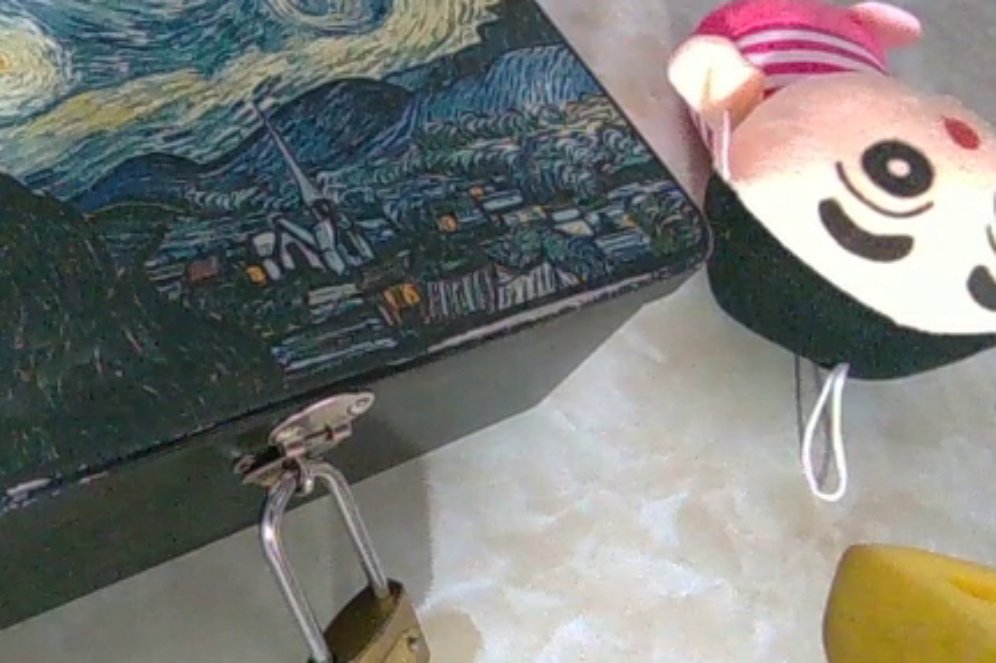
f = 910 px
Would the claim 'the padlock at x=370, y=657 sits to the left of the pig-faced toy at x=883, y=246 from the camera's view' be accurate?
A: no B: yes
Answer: B
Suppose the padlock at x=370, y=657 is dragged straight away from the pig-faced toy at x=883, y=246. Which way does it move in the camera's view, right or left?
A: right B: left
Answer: B
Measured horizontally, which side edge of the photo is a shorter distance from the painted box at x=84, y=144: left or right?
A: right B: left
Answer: B
